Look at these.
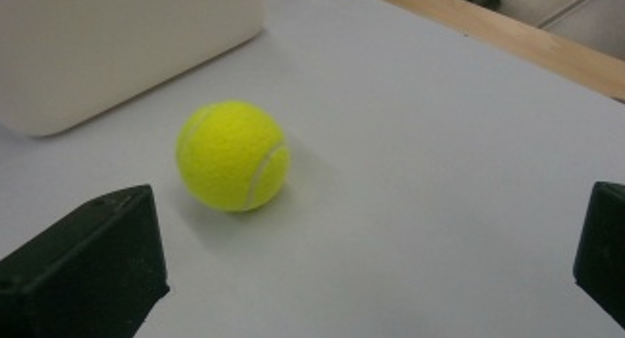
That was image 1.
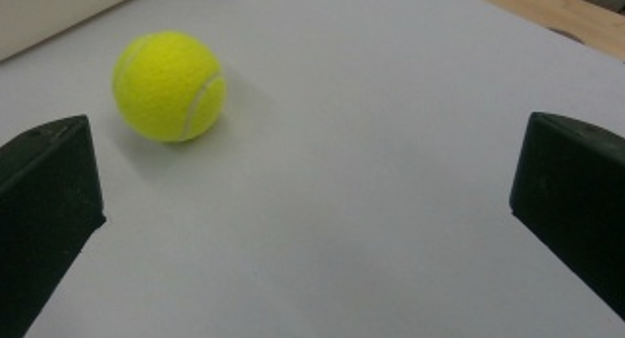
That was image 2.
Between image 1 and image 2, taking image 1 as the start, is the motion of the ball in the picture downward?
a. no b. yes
a. no

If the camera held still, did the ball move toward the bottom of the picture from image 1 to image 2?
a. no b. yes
a. no

